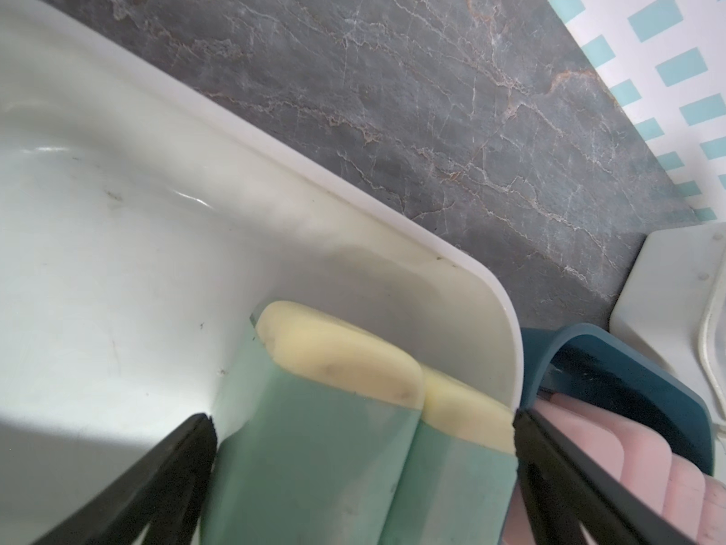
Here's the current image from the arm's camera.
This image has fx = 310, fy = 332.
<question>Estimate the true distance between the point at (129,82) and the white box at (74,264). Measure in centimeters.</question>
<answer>Roughly 8.0 centimeters in a straight line.</answer>
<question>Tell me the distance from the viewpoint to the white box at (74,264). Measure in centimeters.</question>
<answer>About 12.0 centimeters from the camera.</answer>
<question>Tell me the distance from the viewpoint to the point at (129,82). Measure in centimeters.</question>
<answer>Depth: 8.0 centimeters.</answer>
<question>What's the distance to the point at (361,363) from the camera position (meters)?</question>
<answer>I'd say 0.090 meters.</answer>
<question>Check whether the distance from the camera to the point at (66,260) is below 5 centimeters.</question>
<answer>No</answer>
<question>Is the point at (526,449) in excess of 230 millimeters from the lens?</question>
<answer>No</answer>
